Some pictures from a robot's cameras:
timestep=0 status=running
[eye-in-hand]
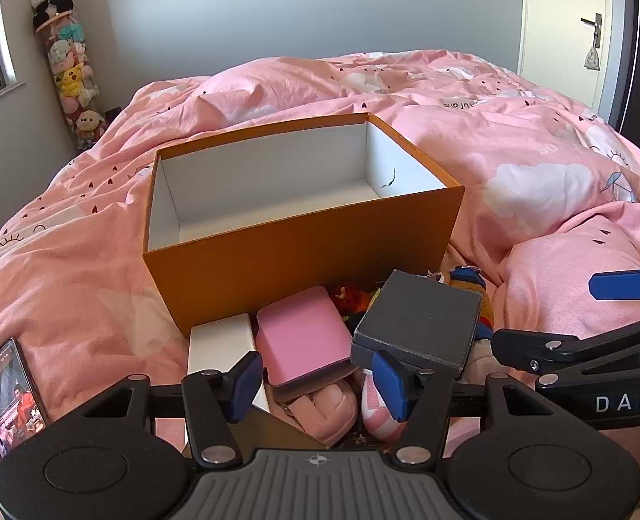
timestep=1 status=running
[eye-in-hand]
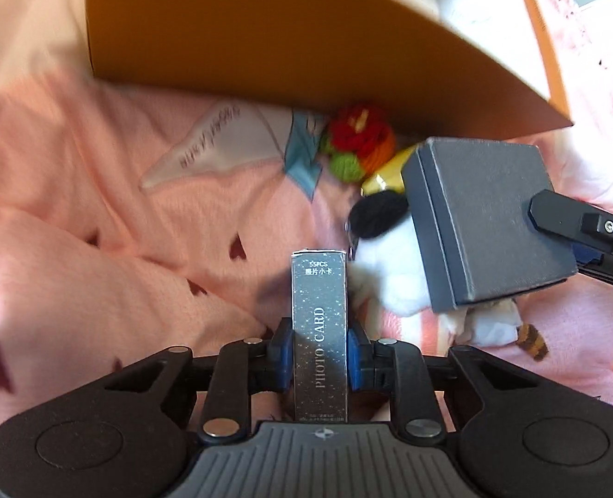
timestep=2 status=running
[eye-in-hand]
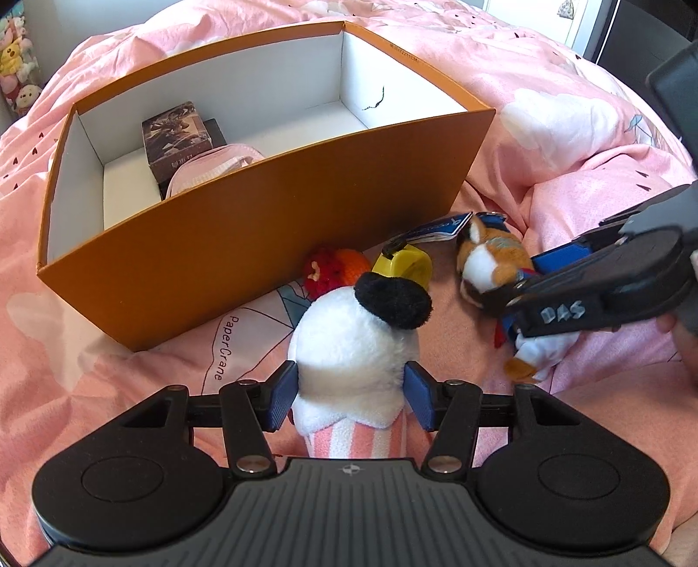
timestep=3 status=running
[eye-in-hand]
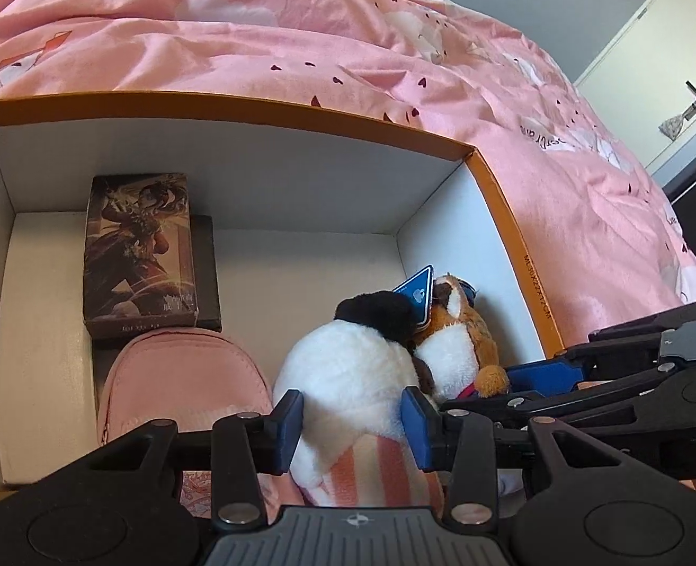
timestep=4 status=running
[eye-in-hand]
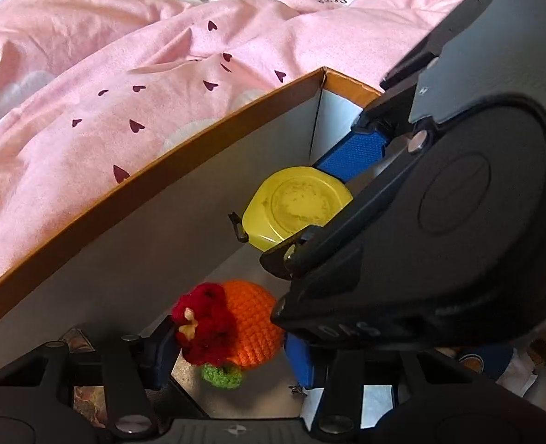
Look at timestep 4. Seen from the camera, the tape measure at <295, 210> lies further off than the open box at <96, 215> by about 5 cm.
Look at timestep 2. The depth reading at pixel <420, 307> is 15 cm.
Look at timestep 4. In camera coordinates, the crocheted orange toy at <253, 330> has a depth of 13 cm.
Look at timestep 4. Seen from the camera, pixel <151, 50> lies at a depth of 33 cm.
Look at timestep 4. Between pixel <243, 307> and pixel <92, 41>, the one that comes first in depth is pixel <243, 307>.
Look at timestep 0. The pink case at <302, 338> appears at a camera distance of 26 cm.
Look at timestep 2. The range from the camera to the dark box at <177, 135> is 23 cm.
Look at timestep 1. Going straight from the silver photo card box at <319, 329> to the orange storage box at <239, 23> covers 13 cm.
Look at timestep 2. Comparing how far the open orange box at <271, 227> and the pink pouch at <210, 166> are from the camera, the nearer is the open orange box.
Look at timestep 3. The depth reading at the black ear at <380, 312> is 19 cm.
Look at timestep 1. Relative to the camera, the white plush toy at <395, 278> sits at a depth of 16 cm.
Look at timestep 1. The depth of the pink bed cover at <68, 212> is 12 cm.
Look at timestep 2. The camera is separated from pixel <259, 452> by 6 cm.
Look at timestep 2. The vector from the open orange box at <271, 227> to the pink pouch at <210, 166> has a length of 10 cm.
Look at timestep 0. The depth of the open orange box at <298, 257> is 28 cm.
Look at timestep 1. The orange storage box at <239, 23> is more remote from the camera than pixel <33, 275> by 3 cm.
